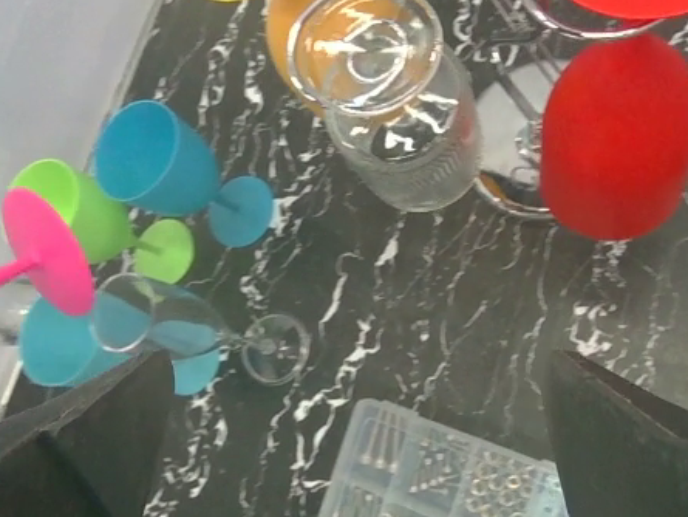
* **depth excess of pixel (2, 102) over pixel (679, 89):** 443 mm
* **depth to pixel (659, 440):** 89 mm
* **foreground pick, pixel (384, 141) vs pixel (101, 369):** pixel (384, 141)
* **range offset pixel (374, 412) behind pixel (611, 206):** 211 mm
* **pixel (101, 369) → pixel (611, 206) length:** 383 mm
